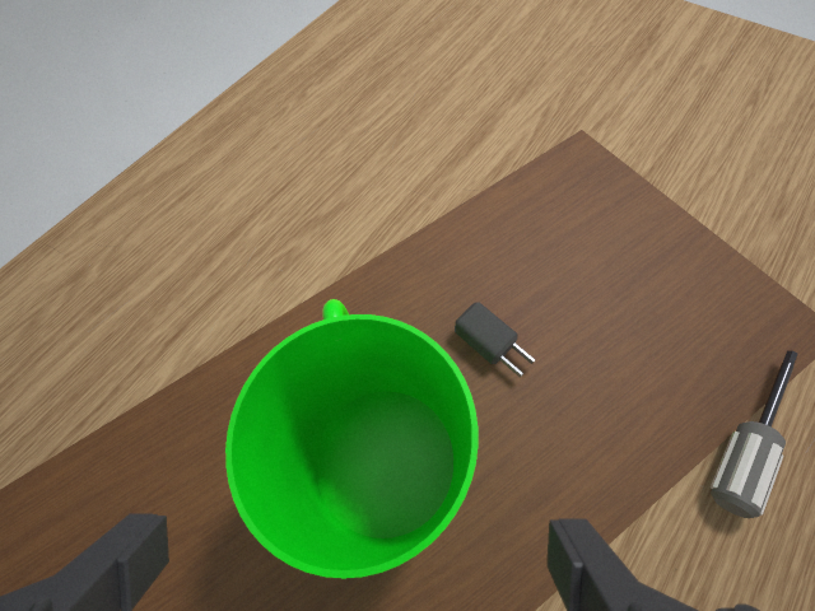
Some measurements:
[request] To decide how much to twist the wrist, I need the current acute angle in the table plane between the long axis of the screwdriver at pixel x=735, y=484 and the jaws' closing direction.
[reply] Around 55°
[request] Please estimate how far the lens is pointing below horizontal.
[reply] Around 65°
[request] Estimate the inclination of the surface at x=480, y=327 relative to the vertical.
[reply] Around 89°
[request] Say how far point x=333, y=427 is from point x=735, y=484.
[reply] Around 24 centimeters
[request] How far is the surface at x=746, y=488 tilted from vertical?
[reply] Around 84°
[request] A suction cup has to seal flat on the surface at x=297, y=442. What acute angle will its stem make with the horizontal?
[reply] Around 2°
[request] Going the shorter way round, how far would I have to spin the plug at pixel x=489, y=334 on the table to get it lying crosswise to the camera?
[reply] Around 46°
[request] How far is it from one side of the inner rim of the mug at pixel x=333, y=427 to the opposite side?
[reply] Around 9 centimeters
